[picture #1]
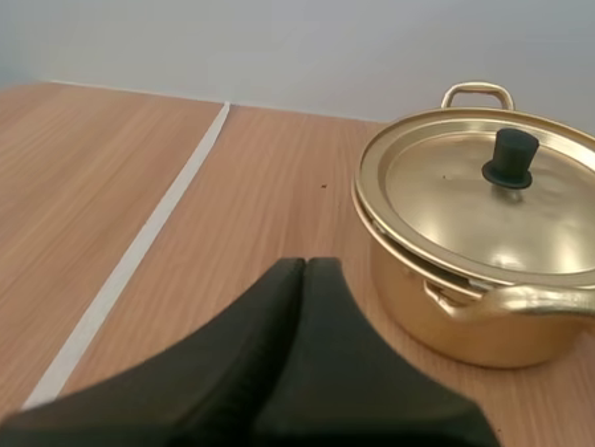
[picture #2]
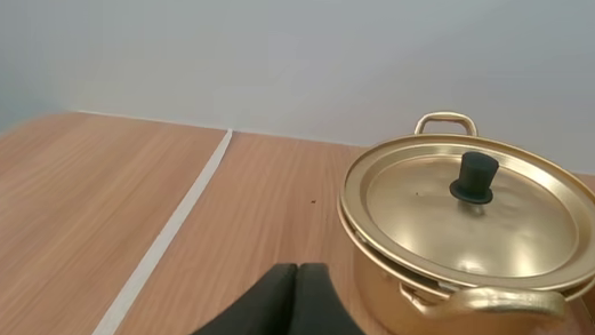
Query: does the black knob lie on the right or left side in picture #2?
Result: Right
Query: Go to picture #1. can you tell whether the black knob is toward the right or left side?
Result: Right
